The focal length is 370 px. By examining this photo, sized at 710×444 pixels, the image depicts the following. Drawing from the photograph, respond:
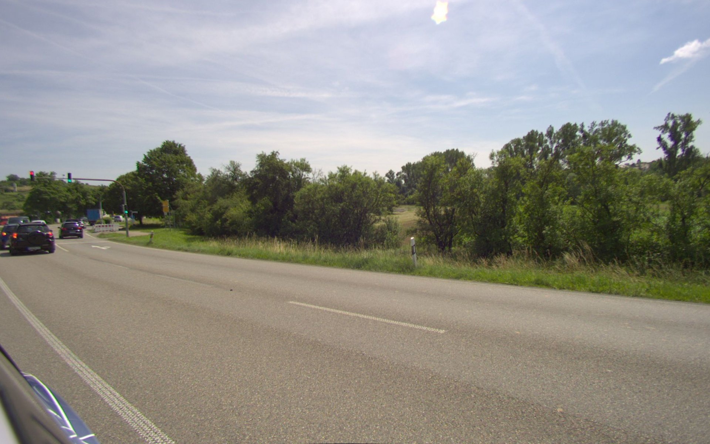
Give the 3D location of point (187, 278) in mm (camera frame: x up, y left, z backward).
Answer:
(-1565, 4494, -10250)

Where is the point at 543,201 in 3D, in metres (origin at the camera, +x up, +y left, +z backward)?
(0.77, -8.09, -15.38)

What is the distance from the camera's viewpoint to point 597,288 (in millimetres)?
7522

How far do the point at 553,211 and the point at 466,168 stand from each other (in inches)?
175

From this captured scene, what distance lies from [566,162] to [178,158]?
62631 mm

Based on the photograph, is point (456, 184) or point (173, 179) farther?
point (173, 179)

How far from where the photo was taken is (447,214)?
19.8 m

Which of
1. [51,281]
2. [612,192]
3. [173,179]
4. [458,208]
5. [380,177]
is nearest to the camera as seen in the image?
[51,281]

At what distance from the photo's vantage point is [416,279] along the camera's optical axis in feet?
30.6

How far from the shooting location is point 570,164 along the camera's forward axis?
14846mm

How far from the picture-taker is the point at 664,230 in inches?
505

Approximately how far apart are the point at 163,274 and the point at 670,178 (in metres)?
16.6

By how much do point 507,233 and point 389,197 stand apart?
8681 millimetres

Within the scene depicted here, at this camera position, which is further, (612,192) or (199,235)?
(199,235)

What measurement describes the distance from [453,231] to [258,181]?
51.0ft

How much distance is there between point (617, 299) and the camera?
666 centimetres

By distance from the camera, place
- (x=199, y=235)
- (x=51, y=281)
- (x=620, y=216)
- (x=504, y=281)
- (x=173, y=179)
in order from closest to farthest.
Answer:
(x=504, y=281), (x=51, y=281), (x=620, y=216), (x=199, y=235), (x=173, y=179)

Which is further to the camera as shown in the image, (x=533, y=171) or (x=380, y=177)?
(x=380, y=177)

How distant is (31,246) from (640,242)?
2805 cm

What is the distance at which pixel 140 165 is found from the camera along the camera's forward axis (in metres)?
62.3

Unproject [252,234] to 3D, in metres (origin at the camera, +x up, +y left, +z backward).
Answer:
(-1.18, 8.95, -33.86)

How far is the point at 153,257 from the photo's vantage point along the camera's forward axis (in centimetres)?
1718

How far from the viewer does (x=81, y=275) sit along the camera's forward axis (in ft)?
37.3
